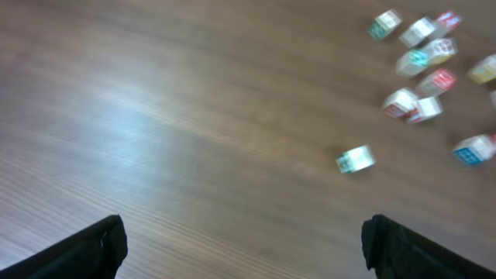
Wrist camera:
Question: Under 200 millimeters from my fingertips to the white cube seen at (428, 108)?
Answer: no

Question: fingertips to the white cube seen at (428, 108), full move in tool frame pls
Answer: right: 281 millimeters, down: 56 millimeters, forward: 303 millimeters

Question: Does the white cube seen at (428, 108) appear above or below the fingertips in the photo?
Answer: above

